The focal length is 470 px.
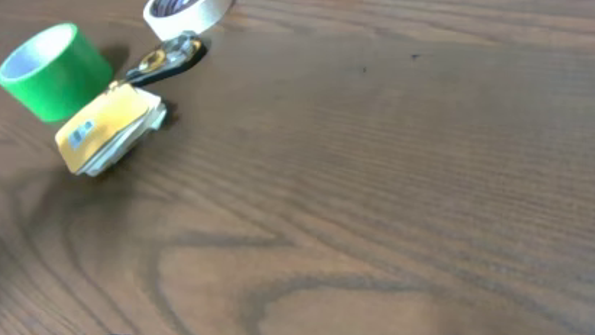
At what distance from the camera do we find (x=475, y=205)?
0.23 m

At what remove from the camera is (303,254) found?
0.26 meters

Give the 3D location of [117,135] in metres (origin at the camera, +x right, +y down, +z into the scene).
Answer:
(-0.140, -0.025, 0.396)

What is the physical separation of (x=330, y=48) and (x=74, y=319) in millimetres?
264

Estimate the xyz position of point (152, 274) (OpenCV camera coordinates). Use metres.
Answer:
(-0.089, 0.068, 0.305)

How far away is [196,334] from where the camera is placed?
0.854ft

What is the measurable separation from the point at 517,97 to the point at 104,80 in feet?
1.30

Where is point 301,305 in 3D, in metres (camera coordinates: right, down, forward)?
(0.003, 0.072, 0.243)

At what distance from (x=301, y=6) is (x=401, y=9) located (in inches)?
4.22

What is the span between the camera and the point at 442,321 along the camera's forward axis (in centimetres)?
20.5

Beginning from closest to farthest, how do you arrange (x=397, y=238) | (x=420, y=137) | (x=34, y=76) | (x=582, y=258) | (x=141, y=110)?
1. (x=582, y=258)
2. (x=397, y=238)
3. (x=420, y=137)
4. (x=141, y=110)
5. (x=34, y=76)

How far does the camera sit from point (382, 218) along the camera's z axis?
25.6 cm

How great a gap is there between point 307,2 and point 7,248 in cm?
32.2

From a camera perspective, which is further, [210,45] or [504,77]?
[210,45]

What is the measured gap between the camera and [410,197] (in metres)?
0.26

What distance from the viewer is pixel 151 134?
411 millimetres

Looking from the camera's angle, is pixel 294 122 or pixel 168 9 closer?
pixel 294 122

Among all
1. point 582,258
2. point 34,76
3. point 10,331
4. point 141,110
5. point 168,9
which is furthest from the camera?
point 168,9

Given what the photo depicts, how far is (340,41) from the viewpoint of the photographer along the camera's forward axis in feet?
1.26

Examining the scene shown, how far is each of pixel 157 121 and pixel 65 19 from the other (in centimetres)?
38.1

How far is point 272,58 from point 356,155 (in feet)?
0.50

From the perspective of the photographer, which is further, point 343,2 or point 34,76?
point 34,76

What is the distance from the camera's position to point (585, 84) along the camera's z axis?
0.25 metres
